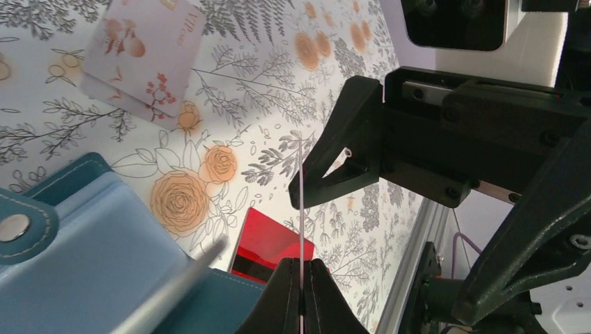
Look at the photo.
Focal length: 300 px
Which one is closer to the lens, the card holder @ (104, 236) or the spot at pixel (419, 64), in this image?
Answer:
card holder @ (104, 236)
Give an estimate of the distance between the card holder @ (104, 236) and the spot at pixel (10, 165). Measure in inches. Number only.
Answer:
1.9
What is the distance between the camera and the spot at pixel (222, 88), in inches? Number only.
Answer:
8.9
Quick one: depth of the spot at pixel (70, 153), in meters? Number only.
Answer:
0.146
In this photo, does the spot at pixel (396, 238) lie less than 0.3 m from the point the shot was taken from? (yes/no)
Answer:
no
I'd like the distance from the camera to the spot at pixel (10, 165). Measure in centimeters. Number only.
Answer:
12.8
